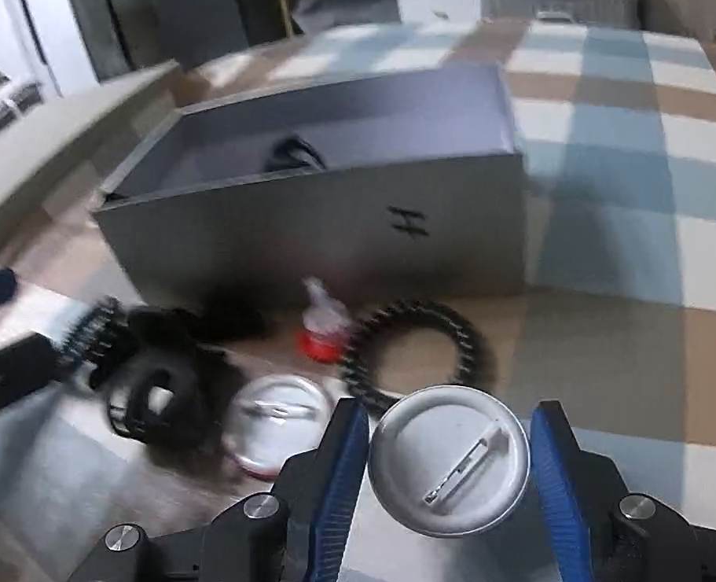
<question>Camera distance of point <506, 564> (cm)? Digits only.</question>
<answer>11.7</answer>
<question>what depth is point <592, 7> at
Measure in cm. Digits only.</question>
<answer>108.0</answer>
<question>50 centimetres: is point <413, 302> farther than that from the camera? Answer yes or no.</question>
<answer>no</answer>
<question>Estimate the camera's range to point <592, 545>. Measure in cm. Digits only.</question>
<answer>6.4</answer>
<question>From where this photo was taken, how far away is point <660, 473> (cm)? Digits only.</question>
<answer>12.0</answer>
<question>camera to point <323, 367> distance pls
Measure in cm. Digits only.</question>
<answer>18.5</answer>
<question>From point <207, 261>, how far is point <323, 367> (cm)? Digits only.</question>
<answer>6.7</answer>
